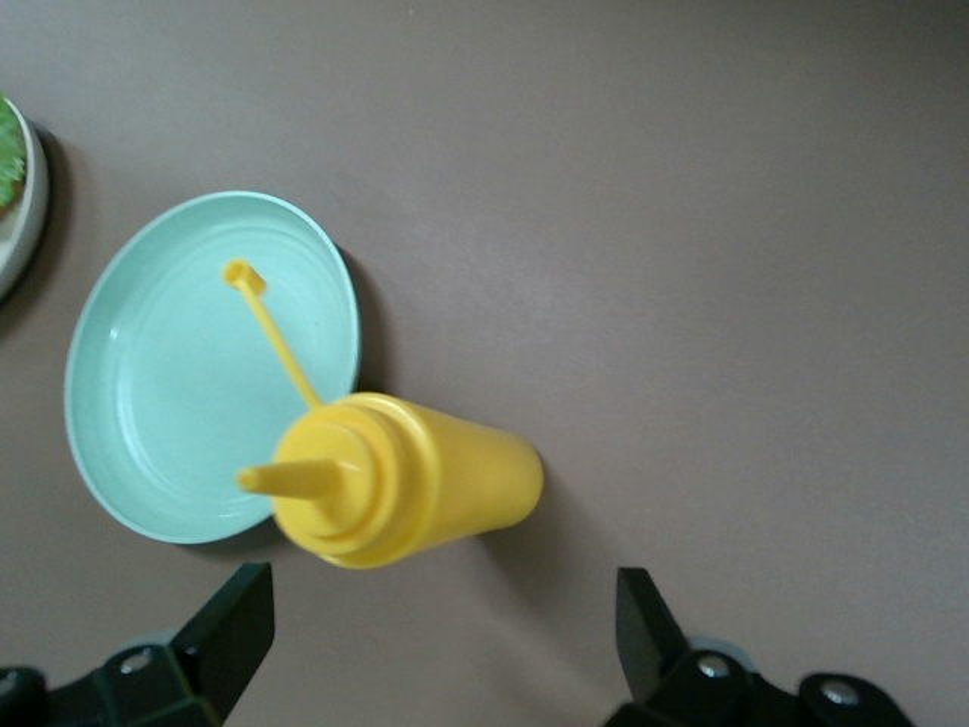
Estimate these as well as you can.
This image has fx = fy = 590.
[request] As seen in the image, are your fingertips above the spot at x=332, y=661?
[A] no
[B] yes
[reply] [B]
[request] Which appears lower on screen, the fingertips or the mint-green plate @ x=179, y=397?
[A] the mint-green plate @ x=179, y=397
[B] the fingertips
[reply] [B]
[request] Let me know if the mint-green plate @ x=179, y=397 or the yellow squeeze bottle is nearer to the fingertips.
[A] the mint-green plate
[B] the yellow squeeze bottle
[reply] [B]
